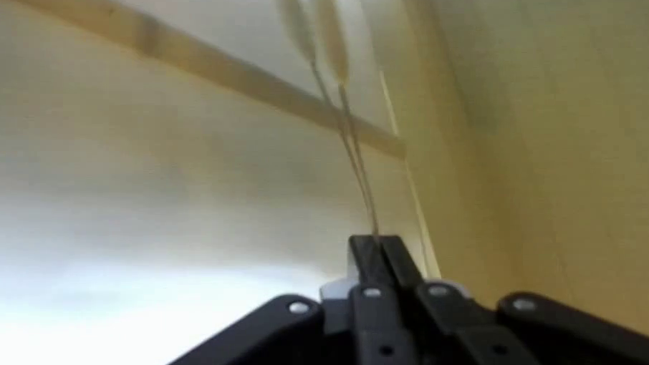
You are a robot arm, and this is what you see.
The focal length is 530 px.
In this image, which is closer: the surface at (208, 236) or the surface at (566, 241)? the surface at (208, 236)
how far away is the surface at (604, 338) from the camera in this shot ~11.1 centimetres
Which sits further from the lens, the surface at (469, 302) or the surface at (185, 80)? the surface at (185, 80)
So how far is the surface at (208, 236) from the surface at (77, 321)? ~9.6 centimetres
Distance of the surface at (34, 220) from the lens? ~21.5 centimetres
